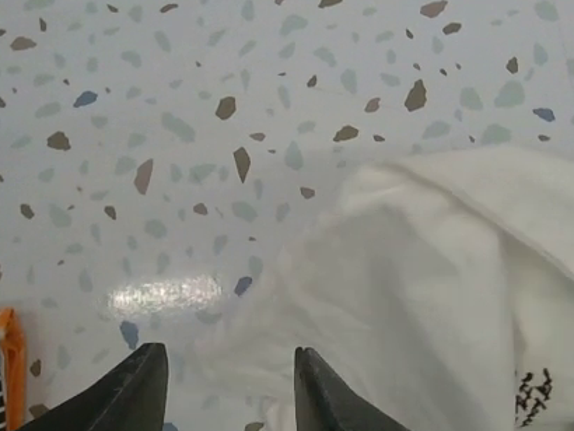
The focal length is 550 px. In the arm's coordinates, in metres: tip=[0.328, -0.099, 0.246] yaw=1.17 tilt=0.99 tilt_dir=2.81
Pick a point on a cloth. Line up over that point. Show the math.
Cloth: at (500, 293)
Spot straight below the gripper: (277, 350)
Offset right in the image ≈ 0.124 m
Offset up in the image ≈ 0.031 m
Image right, in the arm's axes = (cos(yaw), sin(yaw)) = (cos(1.17), sin(1.17)) = (0.390, 0.921)
Image up, in the arm's axes = (-sin(yaw), cos(yaw)) = (-0.921, 0.390)
Move = offset right * image right + offset up * image up = 0.124 * (0.390, 0.921) + 0.031 * (-0.921, 0.390) = (0.020, 0.126) m
Target = tip + move = (0.328, -0.099) + (0.020, 0.126) = (0.348, 0.027) m
Length of the move = sqrt(0.020^2 + 0.126^2) = 0.128 m
Already lined up (within 0.02 m)? 0.128 >= 0.02, so no
